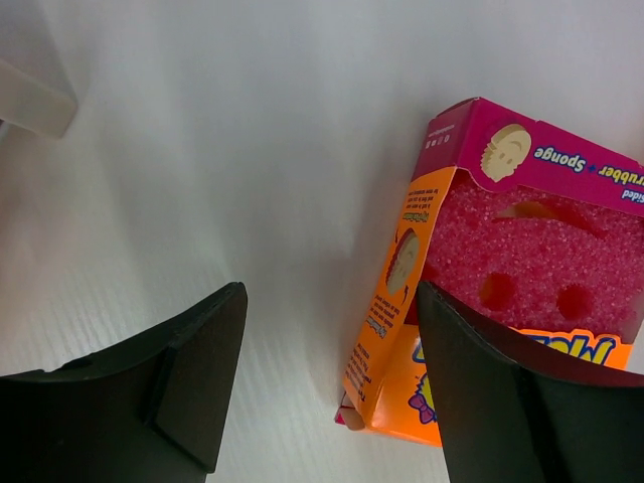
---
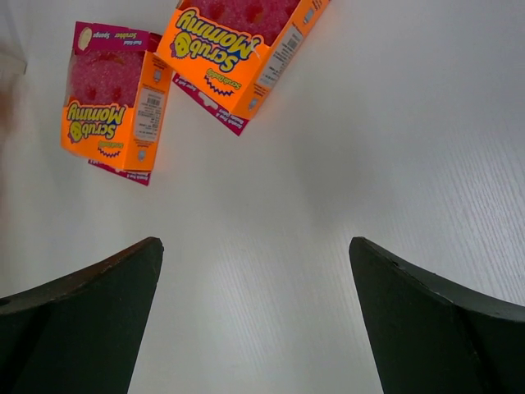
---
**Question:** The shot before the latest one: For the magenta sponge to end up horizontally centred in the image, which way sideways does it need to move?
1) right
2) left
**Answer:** 2

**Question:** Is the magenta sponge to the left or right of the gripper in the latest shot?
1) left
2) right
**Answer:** 1

